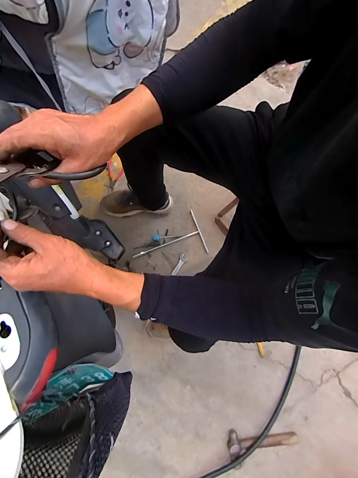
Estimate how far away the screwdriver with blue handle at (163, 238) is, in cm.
85.8
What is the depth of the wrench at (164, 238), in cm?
86.3
